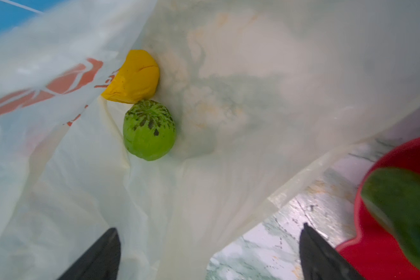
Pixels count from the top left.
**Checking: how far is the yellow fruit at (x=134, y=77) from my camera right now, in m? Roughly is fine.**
Looks like 0.27 m.

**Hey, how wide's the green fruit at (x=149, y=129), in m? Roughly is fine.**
Close to 0.06 m.

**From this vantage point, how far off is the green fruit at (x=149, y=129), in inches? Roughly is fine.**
10 in.

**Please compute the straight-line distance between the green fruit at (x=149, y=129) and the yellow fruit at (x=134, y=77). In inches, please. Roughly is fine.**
I'd say 3 in.

